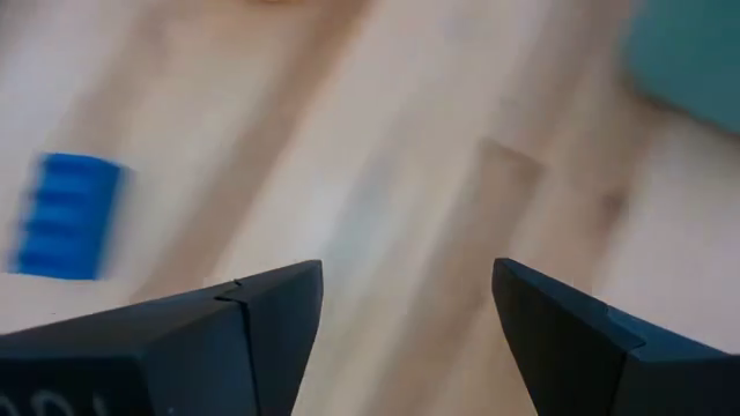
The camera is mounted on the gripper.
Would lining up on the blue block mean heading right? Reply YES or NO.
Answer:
NO
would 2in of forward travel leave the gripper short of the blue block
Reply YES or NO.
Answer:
YES
